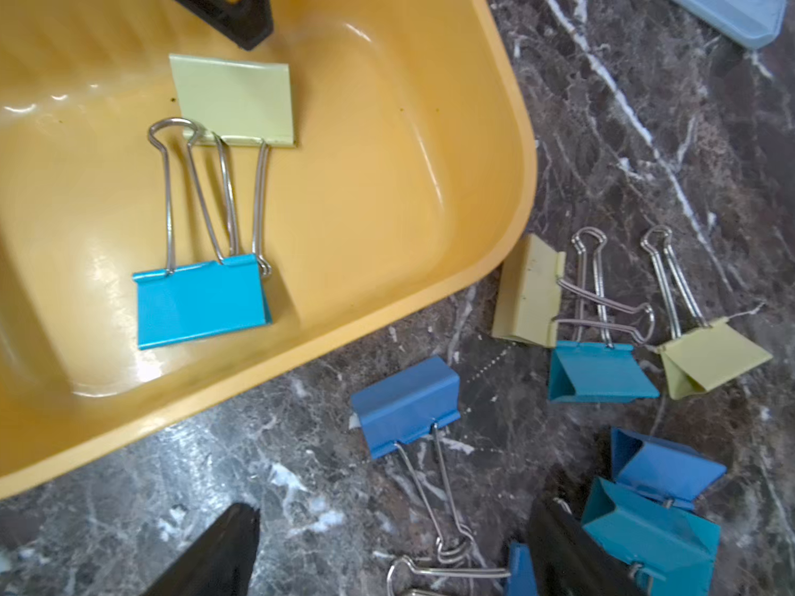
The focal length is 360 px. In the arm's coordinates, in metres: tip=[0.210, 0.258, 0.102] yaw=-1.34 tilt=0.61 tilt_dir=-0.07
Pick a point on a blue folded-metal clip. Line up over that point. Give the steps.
Blue folded-metal clip: pixel (203, 299)
Spot straight below the gripper: (354, 446)
Gap right in the picture ≈ -0.068 m
Gap up in the picture ≈ 0.064 m
Picture right, in the arm's axes = (cos(yaw), sin(yaw)) = (cos(-1.34), sin(-1.34)) = (0.229, -0.973)
Picture up, in the arm's axes = (-sin(yaw), cos(yaw)) = (0.973, 0.229)
Move = gap right × picture right + gap up × picture up = -0.068 × (0.229, -0.973) + 0.064 × (0.973, 0.229) = (0.047, 0.081) m
Goal = tip + move = (0.210, 0.258) + (0.047, 0.081) = (0.257, 0.339) m
Distance to move = √(0.047² + 0.081²) = 0.094 m
Lined up before the move (within 0.02 m)? 0.094 ≥ 0.02, so no
